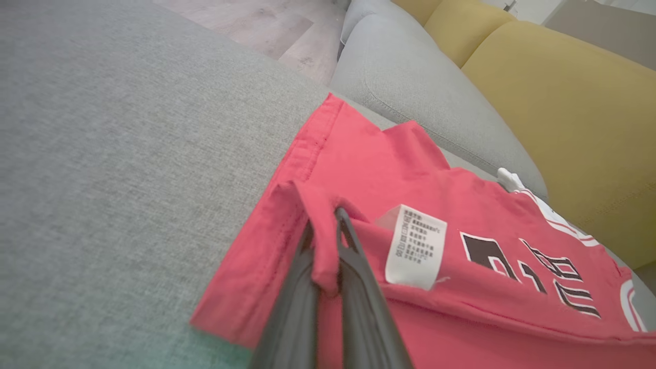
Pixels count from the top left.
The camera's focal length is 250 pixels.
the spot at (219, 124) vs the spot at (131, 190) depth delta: 0.05 m
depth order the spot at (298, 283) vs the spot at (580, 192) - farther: The spot at (580, 192)
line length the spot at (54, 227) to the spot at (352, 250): 0.11 m
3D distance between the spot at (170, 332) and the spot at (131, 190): 0.06 m
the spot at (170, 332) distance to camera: 0.08 m
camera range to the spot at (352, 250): 0.09 m
